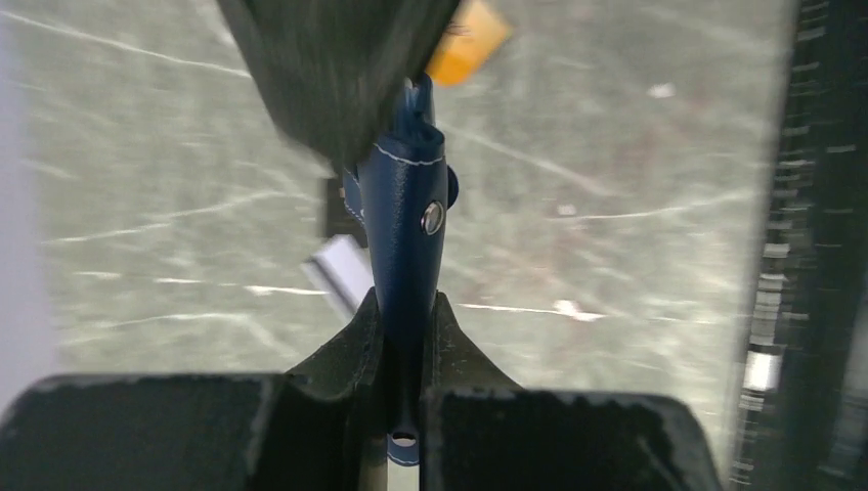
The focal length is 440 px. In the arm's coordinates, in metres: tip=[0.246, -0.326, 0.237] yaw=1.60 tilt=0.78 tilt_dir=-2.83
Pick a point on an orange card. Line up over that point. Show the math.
Orange card: pixel (477, 33)
Spot straight below the gripper: (499, 232)
Gap right in the image ≈ -0.020 m
Gap up in the image ≈ 0.154 m
Image right, in the arm's axes = (cos(yaw), sin(yaw)) = (cos(1.60), sin(1.60)) = (-0.029, 1.000)
Image up, in the arm's axes = (-sin(yaw), cos(yaw)) = (-1.000, -0.029)
Move = gap right * image right + gap up * image up = -0.020 * (-0.029, 1.000) + 0.154 * (-1.000, -0.029) = (-0.153, -0.024) m
Target = tip + move = (0.246, -0.326) + (-0.153, -0.024) = (0.093, -0.350) m
Distance to move = sqrt((-0.153)^2 + (-0.024)^2) = 0.155 m
Lined up before the move (within 0.02 m)? 0.155 >= 0.02, so no
